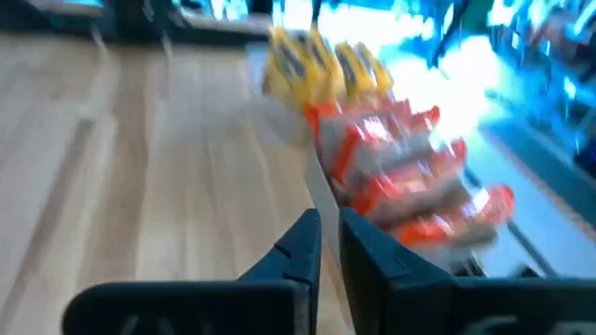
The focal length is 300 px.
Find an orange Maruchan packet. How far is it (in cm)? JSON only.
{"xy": [402, 191], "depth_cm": 25.1}
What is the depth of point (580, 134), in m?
2.611
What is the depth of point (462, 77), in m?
3.043
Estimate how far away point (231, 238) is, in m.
0.312
